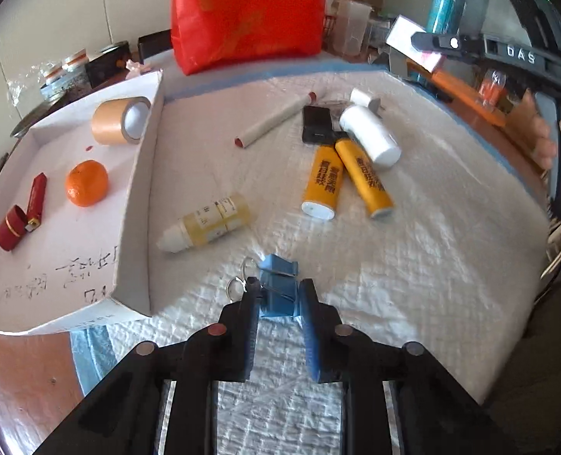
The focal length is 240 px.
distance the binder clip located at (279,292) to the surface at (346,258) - 6 centimeters.
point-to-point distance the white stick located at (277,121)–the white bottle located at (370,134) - 9 centimeters.
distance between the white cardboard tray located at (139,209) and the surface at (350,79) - 37 centimeters.
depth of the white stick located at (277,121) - 22 centimeters.
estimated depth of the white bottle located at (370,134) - 18 centimeters.
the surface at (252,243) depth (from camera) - 15 centimeters.
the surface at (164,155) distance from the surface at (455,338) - 28 centimeters.
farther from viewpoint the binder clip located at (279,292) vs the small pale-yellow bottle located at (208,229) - The small pale-yellow bottle.
